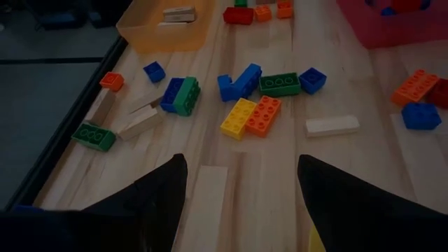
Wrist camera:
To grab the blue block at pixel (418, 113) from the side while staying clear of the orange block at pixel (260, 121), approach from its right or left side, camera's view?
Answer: right
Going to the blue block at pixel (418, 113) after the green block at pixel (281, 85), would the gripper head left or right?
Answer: right
